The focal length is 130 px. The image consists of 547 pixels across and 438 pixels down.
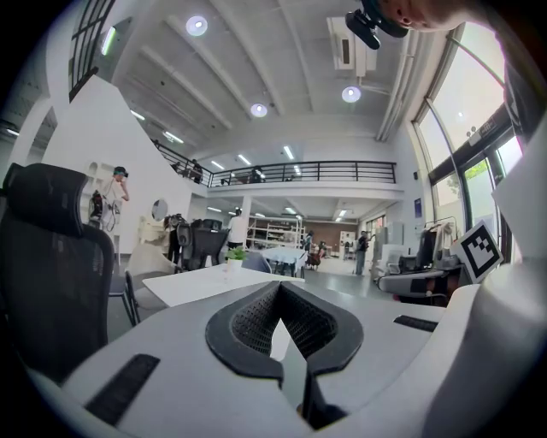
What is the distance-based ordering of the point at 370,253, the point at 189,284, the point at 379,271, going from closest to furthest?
the point at 189,284 → the point at 379,271 → the point at 370,253

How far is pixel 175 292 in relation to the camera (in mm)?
438

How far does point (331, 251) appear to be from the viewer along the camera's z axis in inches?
267.47

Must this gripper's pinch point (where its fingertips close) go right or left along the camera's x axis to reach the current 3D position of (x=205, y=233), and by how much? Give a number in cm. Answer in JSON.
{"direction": "left", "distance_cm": 91.3}

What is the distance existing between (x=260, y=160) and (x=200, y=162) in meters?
3.71

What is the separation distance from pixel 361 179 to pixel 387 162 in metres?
1.14

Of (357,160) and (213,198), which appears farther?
(213,198)

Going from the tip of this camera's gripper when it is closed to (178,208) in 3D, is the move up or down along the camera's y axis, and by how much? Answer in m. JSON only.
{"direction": "up", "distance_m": 0.328}

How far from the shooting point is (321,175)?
4071 mm

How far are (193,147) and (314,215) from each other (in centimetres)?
798.5

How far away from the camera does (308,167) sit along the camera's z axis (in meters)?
4.21

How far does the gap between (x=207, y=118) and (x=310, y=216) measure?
7132mm

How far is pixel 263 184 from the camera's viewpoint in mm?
4305

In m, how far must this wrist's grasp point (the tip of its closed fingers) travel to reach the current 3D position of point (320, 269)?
5.01

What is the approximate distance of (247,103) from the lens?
13.710 ft

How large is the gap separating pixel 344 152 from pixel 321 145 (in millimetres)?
893

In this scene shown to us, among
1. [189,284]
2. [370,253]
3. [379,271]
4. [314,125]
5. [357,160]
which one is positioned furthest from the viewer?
[370,253]

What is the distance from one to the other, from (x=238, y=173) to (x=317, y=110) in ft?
14.00

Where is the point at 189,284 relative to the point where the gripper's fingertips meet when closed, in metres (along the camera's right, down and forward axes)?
(-0.456, 0.292, 0.445)

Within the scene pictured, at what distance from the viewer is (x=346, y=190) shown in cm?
346.0

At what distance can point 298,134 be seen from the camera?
14.885ft

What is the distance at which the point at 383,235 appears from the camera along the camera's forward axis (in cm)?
347.4

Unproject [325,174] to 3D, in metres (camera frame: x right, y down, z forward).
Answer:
(1.668, -1.487, 4.080)

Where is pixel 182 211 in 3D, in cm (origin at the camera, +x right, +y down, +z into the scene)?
(-268.7, -18.4, 325.6)

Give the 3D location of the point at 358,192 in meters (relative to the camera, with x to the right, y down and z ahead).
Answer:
(2.408, -0.759, 3.352)

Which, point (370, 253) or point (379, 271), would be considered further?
point (370, 253)

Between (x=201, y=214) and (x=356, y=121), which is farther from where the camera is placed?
(x=201, y=214)
